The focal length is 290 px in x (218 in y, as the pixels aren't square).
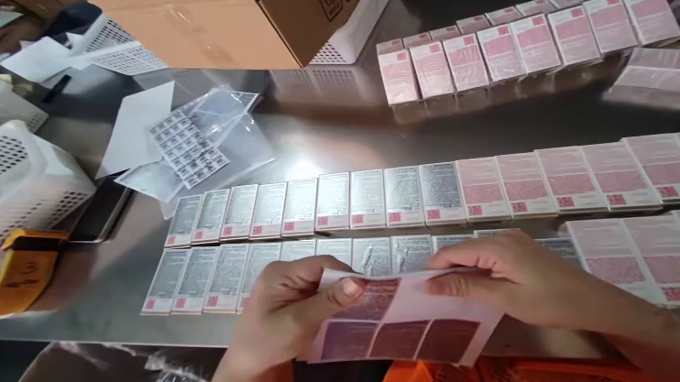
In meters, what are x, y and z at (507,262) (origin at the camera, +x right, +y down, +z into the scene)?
(0.109, 0.061, 0.181)

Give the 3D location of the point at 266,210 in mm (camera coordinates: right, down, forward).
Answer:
(-99, 34, 425)

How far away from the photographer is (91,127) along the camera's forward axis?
3.178 ft

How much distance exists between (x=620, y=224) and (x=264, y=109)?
2.357 ft

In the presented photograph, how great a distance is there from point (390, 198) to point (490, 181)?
122 millimetres

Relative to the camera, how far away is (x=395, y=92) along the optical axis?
1.388 feet

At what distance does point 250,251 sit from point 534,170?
37.8 centimetres

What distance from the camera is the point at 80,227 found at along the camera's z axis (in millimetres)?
631

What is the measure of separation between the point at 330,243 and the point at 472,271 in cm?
18.9

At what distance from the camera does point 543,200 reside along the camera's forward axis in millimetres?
290

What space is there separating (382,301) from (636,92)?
1.616 feet

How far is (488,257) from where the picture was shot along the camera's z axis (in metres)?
0.188

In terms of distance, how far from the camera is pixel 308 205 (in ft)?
1.323

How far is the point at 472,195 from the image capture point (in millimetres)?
322

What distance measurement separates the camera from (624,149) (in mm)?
275

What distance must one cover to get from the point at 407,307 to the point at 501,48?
44.8cm

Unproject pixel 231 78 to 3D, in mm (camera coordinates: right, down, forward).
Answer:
(-293, -411, 803)

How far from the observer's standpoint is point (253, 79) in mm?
795
